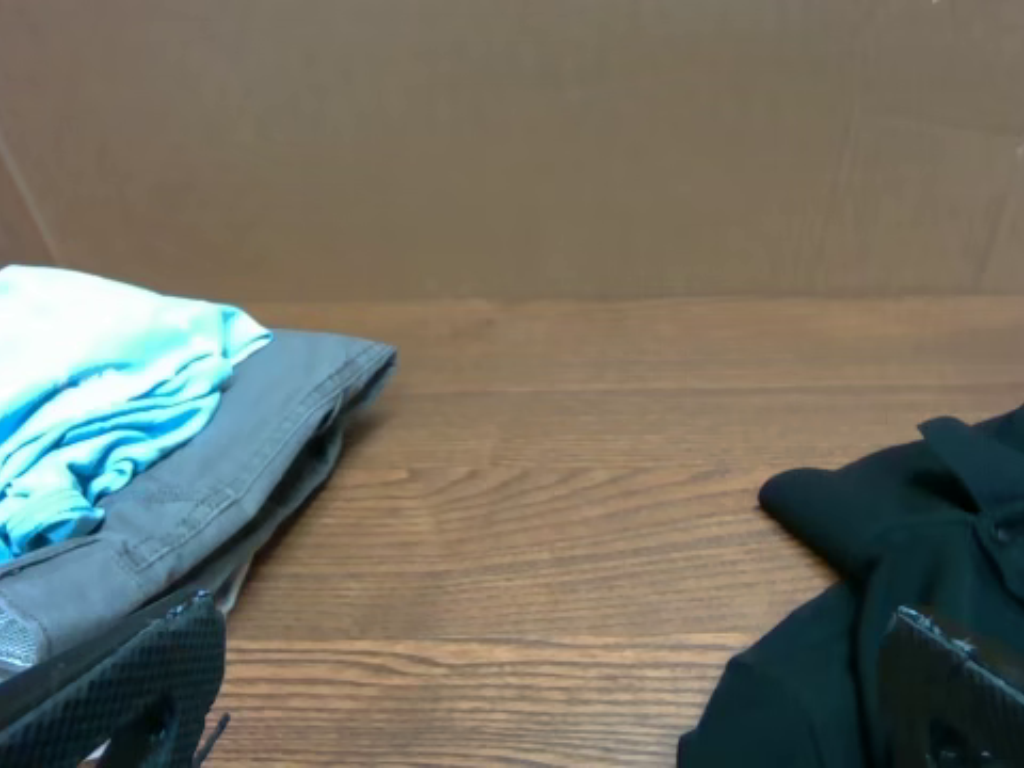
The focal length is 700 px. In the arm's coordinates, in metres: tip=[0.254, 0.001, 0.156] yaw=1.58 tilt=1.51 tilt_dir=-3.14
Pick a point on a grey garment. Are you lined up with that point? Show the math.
Grey garment: at (210, 500)
Where the gripper would land if lowered straight down: below the image
Gap right in the image ≈ -0.146 m
Gap up in the image ≈ 0.163 m
Image right, in the arm's axes = (cos(yaw), sin(yaw)) = (cos(1.58), sin(1.58)) = (-0.009, 1.000)
Image up, in the arm's axes = (-sin(yaw), cos(yaw)) = (-1.000, -0.009)
Move = gap right × image right + gap up × image up = -0.146 × (-0.009, 1.000) + 0.163 × (-1.000, -0.009) = (-0.162, -0.147) m
Target = tip + move = (0.254, 0.001) + (-0.162, -0.147) = (0.092, -0.146) m
Distance to move = √((-0.162)² + (-0.147)²) = 0.219 m
Lined up (within 0.02 m)? 0.219 ≥ 0.02, so no
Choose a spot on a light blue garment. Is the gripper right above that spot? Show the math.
Light blue garment: at (50, 380)
Where the gripper would land if lowered straight down: below the image
Gap right in the image ≈ -0.226 m
Gap up in the image ≈ 0.202 m
Image right, in the arm's axes = (cos(yaw), sin(yaw)) = (cos(1.58), sin(1.58)) = (-0.009, 1.000)
Image up, in the arm's axes = (-sin(yaw), cos(yaw)) = (-1.000, -0.009)
Move = gap right × image right + gap up × image up = -0.226 × (-0.009, 1.000) + 0.202 × (-1.000, -0.009) = (-0.200, -0.228) m
Target = tip + move = (0.254, 0.001) + (-0.200, -0.228) = (0.054, -0.227) m
Distance to move = √((-0.200)² + (-0.228)²) = 0.303 m
Lined up (within 0.02 m)? 0.303 ≥ 0.02, so no
